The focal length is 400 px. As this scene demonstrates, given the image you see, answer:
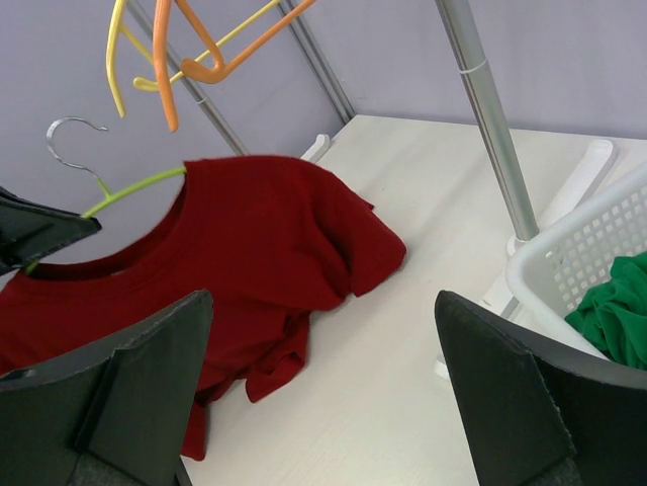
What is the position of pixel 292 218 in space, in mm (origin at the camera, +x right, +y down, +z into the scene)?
(-41, -34, 466)

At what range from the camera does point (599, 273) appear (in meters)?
0.380

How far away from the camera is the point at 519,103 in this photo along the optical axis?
0.605 meters

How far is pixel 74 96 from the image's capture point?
65.9 centimetres

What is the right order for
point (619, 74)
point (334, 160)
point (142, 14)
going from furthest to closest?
point (334, 160) > point (142, 14) > point (619, 74)

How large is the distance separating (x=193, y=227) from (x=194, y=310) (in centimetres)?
30.3

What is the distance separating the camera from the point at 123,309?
0.414 m

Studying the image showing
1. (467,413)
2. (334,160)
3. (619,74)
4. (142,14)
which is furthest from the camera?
(334,160)

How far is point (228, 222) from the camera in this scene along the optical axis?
1.407 feet

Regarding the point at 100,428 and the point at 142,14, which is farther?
the point at 142,14

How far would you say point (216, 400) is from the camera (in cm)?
57.2

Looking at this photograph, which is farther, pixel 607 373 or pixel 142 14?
pixel 142 14

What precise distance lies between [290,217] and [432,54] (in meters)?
0.401

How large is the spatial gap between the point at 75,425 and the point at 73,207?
2.529ft

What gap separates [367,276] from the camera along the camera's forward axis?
0.545 m

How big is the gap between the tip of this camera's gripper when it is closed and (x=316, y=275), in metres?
0.364

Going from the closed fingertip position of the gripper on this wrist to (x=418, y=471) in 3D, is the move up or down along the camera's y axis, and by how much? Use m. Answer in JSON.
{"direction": "down", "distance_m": 0.199}

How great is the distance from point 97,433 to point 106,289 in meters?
0.372

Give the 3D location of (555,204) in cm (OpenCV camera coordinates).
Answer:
(28.1, -5.3, 48.5)

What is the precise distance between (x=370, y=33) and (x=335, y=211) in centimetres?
41.2

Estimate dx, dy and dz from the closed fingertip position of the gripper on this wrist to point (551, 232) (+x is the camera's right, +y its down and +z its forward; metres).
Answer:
(0.208, -0.033, 0.212)

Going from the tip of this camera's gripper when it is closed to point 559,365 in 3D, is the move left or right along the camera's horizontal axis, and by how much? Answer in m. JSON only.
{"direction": "right", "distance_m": 0.047}

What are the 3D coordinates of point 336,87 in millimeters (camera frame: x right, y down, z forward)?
(20, -368, 911)

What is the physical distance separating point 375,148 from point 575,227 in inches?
19.59

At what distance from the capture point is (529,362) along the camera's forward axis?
0.082 meters

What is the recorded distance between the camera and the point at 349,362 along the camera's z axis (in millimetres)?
503
